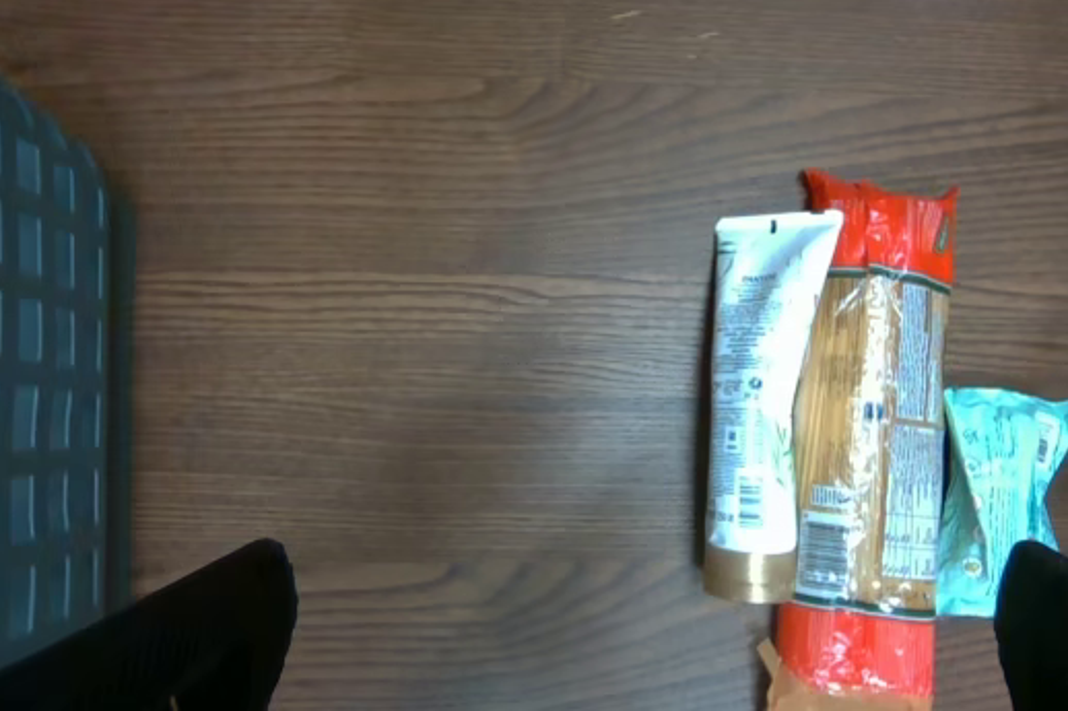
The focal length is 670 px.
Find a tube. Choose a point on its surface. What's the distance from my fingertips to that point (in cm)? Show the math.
Where the fingertips would meet: at (628, 579), depth ≈ 9.5 cm
Tube: at (776, 248), depth ≈ 37.3 cm
Forward = object depth - fingertip depth = 37.3 - 9.5 = 27.8 cm
Right of the fingertips ≈ 7.9 cm
Down from the fingertips ≈ -8.6 cm
Straight-line distance = sqrt(forward^2 + right^2 + down^2) = sqrt(27.8^2 + 7.9^2 + (-8.6)^2) = 30.2 cm
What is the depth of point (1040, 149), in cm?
43.1
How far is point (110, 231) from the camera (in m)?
0.36
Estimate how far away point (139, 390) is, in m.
0.37
